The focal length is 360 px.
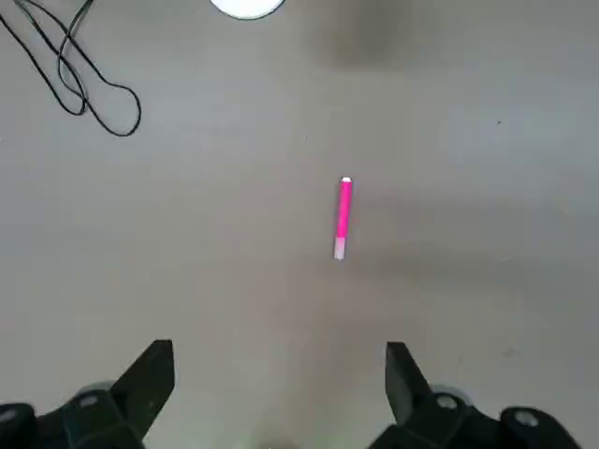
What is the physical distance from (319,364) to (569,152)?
1.765 feet

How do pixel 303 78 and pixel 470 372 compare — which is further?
pixel 470 372

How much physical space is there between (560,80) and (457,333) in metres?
0.432

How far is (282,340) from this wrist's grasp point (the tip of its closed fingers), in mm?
506

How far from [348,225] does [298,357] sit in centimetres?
25.5

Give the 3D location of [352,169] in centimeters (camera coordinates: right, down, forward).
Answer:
(8.1, -9.5, 57.6)

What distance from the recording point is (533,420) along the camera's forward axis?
0.087 meters

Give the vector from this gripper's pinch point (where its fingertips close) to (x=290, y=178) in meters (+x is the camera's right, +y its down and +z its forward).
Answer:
(-0.009, -0.133, 0.426)

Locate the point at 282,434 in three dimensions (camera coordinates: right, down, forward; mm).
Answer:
(-36, 387, 681)

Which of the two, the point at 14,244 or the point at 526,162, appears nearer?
the point at 526,162

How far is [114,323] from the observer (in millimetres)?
642

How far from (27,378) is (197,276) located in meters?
0.388

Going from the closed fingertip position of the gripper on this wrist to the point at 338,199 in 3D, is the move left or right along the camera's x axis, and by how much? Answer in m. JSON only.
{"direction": "right", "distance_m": 0.068}

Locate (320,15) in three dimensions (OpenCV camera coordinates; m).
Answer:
(0.029, -0.316, 0.532)

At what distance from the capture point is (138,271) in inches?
24.43

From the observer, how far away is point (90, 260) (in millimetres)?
619

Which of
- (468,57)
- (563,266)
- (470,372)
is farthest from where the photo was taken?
(470,372)

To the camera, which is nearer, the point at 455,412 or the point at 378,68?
the point at 455,412

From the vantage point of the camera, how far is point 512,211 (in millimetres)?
585

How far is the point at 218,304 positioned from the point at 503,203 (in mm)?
502

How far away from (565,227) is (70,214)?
0.819 metres

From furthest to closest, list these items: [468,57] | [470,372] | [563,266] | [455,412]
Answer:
[470,372], [563,266], [468,57], [455,412]

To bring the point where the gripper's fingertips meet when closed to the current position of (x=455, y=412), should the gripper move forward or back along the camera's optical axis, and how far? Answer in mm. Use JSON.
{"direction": "back", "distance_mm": 64}

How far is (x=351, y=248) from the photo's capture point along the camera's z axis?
60.3 centimetres

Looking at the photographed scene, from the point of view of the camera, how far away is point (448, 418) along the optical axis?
0.292 feet

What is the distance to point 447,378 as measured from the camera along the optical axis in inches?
25.56

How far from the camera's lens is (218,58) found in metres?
0.547
